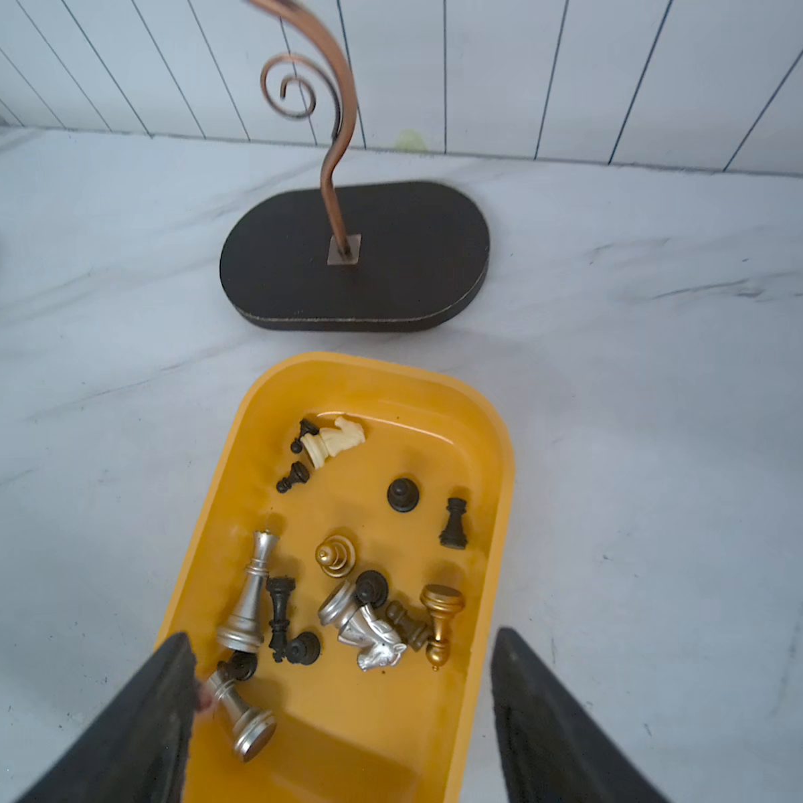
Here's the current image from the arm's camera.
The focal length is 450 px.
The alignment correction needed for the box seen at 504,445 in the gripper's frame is 85 mm right and 36 mm down.
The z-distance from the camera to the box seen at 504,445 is 235 mm.
